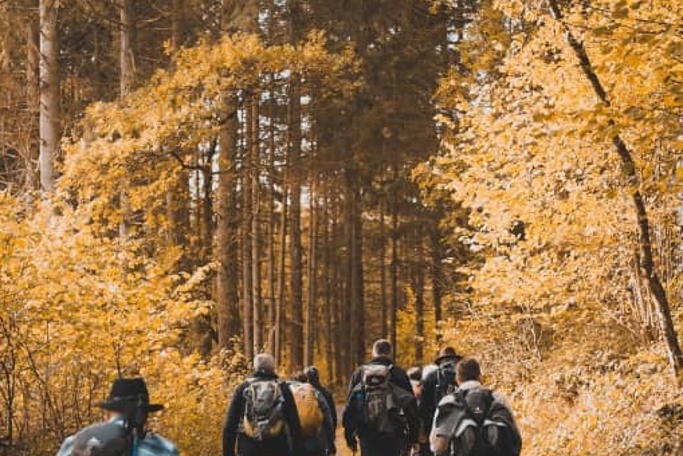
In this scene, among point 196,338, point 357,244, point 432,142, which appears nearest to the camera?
point 196,338

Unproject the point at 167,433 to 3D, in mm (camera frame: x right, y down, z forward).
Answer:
(-2610, 3085, 13054)

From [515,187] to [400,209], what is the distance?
2056 centimetres

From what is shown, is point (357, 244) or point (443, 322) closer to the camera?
point (443, 322)

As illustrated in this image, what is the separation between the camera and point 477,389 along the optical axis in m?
7.45

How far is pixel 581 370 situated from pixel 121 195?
10573 mm

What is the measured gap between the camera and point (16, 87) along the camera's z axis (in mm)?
20269

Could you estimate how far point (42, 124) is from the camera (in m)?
17.6

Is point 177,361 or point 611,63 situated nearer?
point 611,63

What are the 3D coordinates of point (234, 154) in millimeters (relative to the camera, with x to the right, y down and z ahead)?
(-2478, -1670, 20653)

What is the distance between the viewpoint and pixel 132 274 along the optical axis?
13326mm

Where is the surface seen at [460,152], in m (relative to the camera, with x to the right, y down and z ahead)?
(1.74, -1.09, 12.98)

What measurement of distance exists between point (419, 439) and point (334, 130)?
1401 centimetres

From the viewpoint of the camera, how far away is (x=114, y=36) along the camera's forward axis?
22.5 metres

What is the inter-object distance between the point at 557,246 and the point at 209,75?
8625 mm

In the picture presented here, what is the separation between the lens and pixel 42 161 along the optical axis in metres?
17.6

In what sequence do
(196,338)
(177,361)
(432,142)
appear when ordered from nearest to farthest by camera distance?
1. (177,361)
2. (196,338)
3. (432,142)

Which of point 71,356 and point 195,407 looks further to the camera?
point 195,407

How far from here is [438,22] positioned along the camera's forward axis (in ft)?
77.4

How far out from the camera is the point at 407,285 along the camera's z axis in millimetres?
41216

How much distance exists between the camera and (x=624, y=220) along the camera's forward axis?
10877mm

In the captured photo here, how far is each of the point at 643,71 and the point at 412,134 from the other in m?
15.2

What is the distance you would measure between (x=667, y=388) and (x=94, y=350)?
728cm
